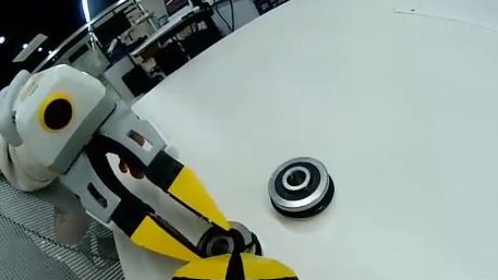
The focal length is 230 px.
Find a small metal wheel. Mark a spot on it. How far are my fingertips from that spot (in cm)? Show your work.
Where the fingertips would meet: at (234, 251), depth ~ 12.5 cm
Small metal wheel: at (300, 185), depth ~ 13.7 cm
Forward = object depth - fingertip depth = 13.7 - 12.5 = 1.2 cm
Right of the fingertips ~ 4.1 cm
Down from the fingertips ~ -3.7 cm
Straight-line distance = sqrt(forward**2 + right**2 + down**2) = sqrt(1.2**2 + 4.1**2 + (-3.7)**2) = 5.7 cm
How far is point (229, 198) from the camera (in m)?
0.185
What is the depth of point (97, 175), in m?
0.149
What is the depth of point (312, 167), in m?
0.147
